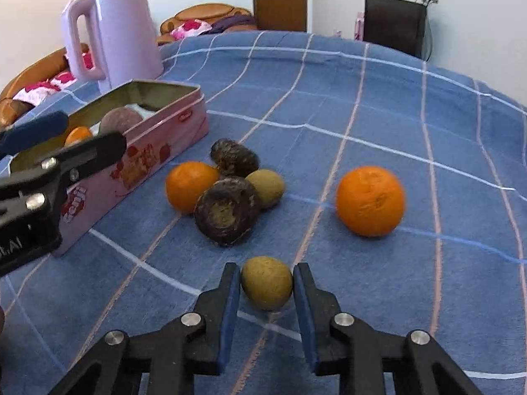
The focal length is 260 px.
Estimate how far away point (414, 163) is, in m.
0.206
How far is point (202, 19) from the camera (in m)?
2.852
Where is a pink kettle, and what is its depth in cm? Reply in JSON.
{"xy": [118, 23], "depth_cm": 29.9}
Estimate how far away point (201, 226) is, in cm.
14.9
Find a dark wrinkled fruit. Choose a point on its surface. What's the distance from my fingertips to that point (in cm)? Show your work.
Where the fingertips would meet: pixel (266, 274), depth: about 12.9 cm
Dark wrinkled fruit: pixel (227, 211), depth: about 14.7 cm
Forward = object depth - fingertip depth = 14.7 - 12.9 = 1.8 cm
Right of the fingertips: about -2.2 cm
Down from the fingertips: about -3.2 cm
Distance = sqrt(forward^2 + right^2 + down^2) = sqrt(1.8^2 + (-2.2)^2 + (-3.2)^2) = 4.3 cm
